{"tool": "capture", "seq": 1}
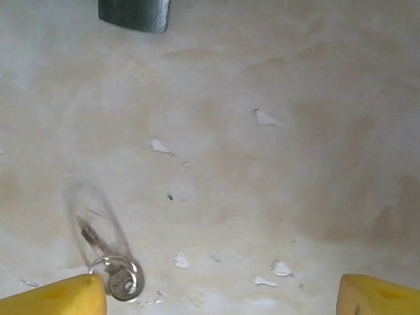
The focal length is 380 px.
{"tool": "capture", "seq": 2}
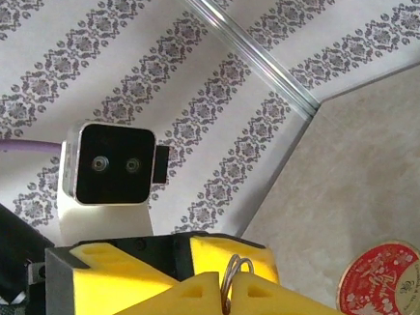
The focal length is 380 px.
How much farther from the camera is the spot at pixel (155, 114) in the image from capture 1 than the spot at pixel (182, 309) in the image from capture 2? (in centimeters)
10.8 cm.
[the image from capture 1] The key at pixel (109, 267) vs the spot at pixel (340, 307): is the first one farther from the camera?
Yep.
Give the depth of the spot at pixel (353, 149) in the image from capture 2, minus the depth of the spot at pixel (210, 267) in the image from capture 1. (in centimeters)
45.1 cm.
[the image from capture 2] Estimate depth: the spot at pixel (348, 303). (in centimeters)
36.6 cm.
